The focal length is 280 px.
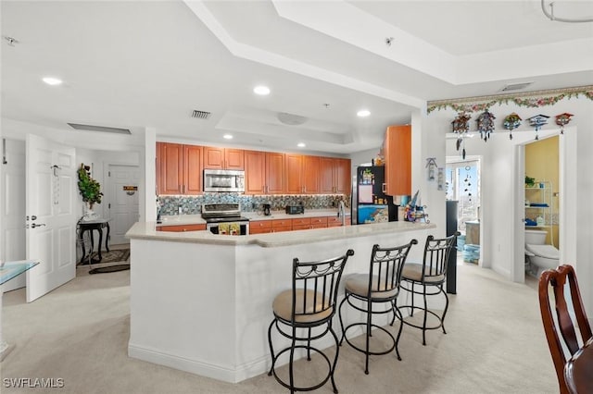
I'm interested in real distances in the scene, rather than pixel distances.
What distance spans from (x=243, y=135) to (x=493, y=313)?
4055mm

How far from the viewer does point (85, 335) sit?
101 inches

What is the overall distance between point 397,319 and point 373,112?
239 centimetres

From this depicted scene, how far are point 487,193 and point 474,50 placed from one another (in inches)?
115

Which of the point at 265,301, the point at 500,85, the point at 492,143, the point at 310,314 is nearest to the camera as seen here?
the point at 310,314

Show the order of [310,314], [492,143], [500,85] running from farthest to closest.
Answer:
[492,143] → [500,85] → [310,314]

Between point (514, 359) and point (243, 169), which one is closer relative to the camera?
point (514, 359)

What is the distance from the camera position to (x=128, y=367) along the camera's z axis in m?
2.09

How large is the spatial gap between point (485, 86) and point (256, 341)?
316 cm

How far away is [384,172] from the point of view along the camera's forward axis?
398 cm

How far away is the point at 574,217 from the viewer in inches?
114

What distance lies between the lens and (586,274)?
284 cm

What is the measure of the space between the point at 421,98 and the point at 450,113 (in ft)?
1.33

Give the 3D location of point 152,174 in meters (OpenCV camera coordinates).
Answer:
(-2.07, -0.33, 3.96)

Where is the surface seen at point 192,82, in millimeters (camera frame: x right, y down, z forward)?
(-924, -1015, 2451)

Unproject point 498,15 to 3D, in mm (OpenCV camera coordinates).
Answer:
(1498, -1347, 2045)

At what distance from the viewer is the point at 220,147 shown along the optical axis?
4.99 meters

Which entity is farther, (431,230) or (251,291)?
(431,230)

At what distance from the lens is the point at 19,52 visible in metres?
1.87

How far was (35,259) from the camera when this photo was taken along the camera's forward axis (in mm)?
3434

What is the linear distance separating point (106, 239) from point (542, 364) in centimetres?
705

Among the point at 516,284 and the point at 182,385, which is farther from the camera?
the point at 516,284

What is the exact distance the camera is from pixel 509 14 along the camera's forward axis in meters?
2.04
